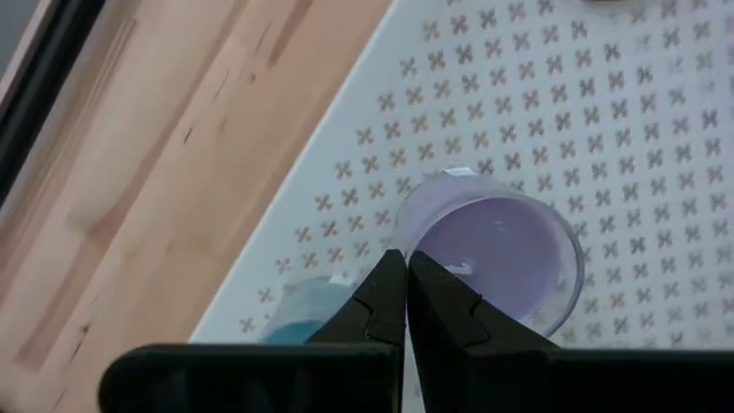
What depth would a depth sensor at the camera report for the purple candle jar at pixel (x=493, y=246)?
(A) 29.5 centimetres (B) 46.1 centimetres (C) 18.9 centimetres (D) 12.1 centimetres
D
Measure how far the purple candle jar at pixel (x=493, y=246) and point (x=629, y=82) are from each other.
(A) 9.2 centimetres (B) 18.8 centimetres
A
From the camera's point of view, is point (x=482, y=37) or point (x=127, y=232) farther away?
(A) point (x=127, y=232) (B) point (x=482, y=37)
A
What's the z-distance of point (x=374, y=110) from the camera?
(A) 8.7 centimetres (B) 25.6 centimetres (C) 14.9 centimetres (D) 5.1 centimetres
C
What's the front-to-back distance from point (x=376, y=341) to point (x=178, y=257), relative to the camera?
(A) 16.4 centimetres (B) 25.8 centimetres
B
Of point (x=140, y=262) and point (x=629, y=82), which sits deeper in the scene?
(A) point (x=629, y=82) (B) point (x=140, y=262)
B
